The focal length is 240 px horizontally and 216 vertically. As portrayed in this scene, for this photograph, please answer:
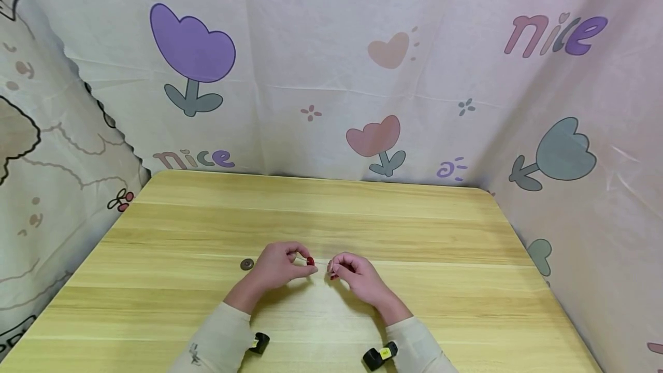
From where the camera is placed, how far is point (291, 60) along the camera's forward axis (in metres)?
0.472

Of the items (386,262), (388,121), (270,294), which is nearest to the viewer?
(270,294)

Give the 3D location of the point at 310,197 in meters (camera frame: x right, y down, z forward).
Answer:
(-0.075, 0.036, 0.660)

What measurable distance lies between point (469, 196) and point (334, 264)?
493mm

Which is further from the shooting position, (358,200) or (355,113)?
(358,200)

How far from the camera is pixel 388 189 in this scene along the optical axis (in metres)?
0.714

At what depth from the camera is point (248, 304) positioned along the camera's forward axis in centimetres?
38.1

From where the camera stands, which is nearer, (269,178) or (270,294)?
(270,294)

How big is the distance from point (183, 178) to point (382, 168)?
57.0 centimetres

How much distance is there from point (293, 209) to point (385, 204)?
25.1 centimetres

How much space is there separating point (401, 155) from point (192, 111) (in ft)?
1.793

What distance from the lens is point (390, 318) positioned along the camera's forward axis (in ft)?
1.363

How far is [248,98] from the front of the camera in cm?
53.2

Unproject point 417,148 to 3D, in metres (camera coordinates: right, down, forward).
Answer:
(0.226, -0.116, 0.679)

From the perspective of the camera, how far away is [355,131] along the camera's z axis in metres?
0.609

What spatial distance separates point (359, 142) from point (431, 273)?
39.2cm

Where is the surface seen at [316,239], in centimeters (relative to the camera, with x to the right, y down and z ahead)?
(-5.1, 14.4, 57.6)

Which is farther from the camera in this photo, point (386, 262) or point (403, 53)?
point (386, 262)

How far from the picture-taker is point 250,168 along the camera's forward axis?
27.25 inches

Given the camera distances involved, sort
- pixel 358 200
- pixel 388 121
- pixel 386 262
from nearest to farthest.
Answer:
pixel 386 262 → pixel 388 121 → pixel 358 200

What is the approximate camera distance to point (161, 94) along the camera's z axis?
1.702ft

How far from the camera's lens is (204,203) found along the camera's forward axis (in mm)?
613

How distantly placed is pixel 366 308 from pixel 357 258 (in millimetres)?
112
